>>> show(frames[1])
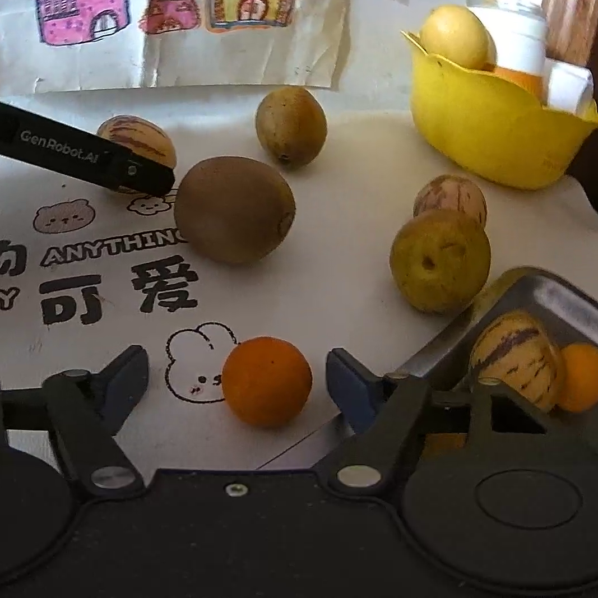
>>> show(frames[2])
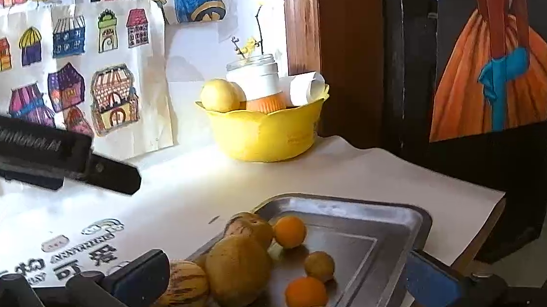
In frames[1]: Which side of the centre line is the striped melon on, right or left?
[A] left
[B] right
B
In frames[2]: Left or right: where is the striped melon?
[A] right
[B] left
B
